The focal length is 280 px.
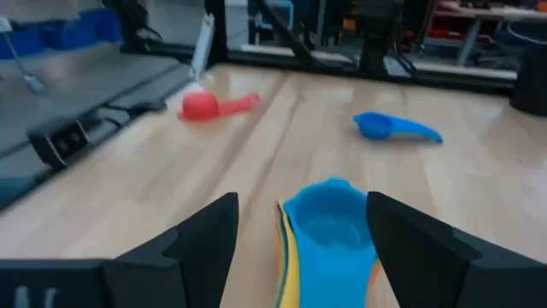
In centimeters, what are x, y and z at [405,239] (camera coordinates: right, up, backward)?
(3.8, -2.4, -7.9)

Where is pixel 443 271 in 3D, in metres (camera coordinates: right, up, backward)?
(0.039, -0.027, -0.064)

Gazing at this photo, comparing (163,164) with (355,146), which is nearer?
(163,164)

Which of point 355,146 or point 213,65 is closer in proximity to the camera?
point 355,146

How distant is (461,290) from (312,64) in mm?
608

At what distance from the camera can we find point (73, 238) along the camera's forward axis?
9.59 inches

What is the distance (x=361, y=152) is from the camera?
0.37m

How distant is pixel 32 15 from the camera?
2.28 metres

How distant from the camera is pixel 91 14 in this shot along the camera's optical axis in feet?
8.53

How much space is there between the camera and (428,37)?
11.061ft

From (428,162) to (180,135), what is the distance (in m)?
0.34

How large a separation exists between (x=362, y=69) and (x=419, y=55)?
135.57 inches

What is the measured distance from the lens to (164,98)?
19.02 inches

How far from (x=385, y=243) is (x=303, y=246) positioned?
0.09 meters

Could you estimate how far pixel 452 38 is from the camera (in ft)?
10.68

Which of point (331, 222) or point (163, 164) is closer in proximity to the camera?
point (331, 222)

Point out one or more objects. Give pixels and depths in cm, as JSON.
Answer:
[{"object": "light blue top cup", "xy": [329, 224], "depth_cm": 21.6}]

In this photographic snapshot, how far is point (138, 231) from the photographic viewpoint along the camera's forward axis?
0.828ft
